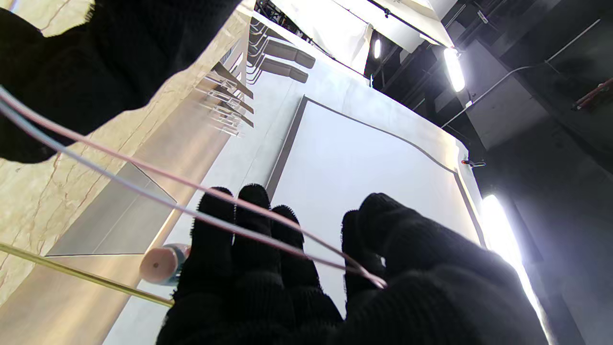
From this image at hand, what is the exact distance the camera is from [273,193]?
717mm

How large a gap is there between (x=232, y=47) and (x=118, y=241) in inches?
27.23

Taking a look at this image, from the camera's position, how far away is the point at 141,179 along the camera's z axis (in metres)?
0.547

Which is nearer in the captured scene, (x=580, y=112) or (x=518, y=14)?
(x=580, y=112)

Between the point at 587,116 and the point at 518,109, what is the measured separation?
0.575 meters

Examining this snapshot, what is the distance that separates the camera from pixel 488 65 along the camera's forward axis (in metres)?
3.313

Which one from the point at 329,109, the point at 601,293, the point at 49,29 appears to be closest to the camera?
the point at 49,29

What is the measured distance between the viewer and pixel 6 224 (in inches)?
11.38

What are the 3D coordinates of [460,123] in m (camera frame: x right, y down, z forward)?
(2.033, -0.641, 3.436)

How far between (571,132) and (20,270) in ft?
11.043

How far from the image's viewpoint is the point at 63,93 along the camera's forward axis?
8.7cm

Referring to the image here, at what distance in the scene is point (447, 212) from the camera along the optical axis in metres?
1.040

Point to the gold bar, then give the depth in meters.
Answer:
[81, 275], 0.176 meters

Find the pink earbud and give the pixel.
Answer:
[160, 265]

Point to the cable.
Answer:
[157,184]

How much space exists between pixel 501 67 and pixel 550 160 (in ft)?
4.768

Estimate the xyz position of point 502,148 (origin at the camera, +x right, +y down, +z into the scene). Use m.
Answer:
(2.064, -0.250, 2.738)

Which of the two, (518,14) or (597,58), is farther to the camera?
(518,14)

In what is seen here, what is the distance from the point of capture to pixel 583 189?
195.0 cm

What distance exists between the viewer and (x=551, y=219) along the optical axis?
6.870ft
